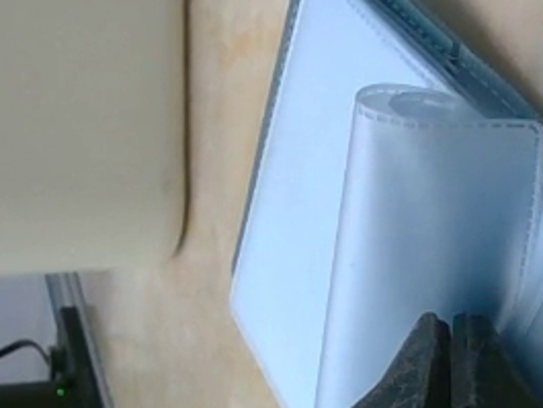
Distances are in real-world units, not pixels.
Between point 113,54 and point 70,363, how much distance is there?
324mm

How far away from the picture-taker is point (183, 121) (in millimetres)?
357

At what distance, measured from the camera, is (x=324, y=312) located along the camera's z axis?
0.568 feet

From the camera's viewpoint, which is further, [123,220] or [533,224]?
[123,220]

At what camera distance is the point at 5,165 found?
0.333m

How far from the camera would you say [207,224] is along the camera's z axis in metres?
0.336

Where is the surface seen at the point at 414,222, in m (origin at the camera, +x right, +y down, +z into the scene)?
(0.024, 0.003, 0.147)

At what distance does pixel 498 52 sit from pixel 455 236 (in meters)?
0.034

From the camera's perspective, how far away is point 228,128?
30.8 cm

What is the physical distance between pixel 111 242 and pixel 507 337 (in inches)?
9.27

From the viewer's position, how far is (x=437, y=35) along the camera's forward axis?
0.507 ft

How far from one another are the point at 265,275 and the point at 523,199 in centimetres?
7.4

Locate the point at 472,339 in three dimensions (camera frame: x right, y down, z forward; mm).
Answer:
(29, 19, 125)

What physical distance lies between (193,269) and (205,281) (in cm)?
1.8

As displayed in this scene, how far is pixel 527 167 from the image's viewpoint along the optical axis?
134mm

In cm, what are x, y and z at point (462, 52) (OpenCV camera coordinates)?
(3.2, -2.6, 14.9)

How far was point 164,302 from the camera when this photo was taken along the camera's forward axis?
401 millimetres

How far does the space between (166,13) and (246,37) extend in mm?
76

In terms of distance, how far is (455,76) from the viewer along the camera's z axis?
0.482 feet
